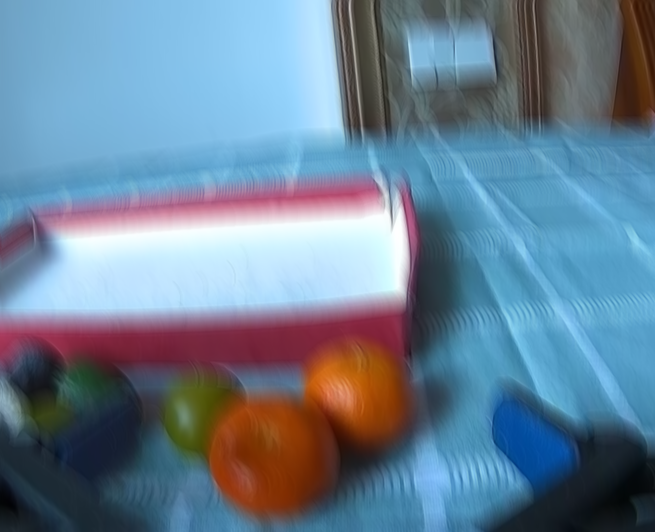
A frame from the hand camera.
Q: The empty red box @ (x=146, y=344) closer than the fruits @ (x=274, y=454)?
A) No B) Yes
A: A)
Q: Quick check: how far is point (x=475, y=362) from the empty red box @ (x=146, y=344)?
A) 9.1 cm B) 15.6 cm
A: B)
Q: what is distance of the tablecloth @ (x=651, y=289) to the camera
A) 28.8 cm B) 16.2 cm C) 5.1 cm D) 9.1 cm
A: A)
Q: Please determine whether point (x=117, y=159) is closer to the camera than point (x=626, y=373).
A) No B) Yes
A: A)
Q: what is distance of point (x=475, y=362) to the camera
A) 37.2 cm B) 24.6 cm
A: B)
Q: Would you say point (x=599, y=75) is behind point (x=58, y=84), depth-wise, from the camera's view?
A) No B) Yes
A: B)
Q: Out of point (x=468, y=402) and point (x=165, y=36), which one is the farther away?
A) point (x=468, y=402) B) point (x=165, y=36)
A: B)
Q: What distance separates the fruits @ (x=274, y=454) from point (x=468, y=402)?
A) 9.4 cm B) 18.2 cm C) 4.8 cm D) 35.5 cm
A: A)
